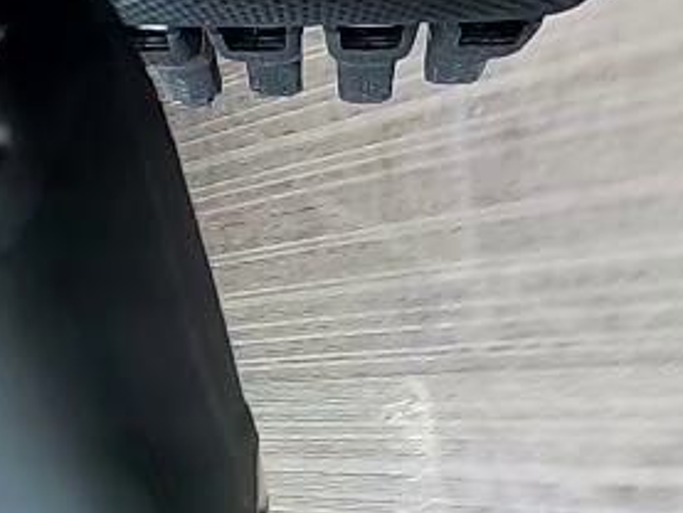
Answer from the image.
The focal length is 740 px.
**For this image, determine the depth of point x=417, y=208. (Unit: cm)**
about 72.1 centimetres

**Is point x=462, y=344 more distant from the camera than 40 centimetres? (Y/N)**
Y

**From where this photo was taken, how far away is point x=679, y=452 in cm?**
about 58.9 centimetres

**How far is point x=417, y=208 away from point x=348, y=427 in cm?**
about 23.4 centimetres

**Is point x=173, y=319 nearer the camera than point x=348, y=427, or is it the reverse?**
point x=173, y=319

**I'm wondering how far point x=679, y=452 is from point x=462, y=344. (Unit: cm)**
about 19.5 centimetres

